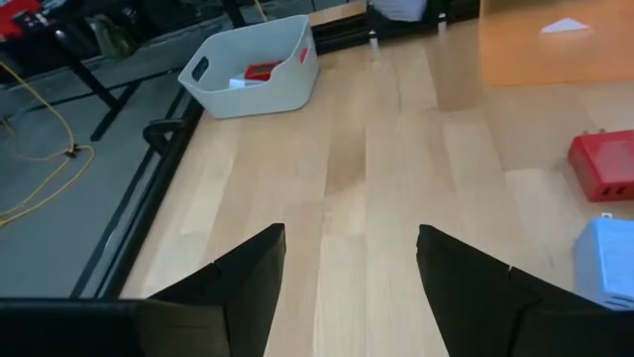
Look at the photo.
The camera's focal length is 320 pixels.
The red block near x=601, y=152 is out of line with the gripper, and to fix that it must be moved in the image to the left.
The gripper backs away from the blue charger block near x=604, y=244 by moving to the left.
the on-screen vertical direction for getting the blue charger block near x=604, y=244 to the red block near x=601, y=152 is up
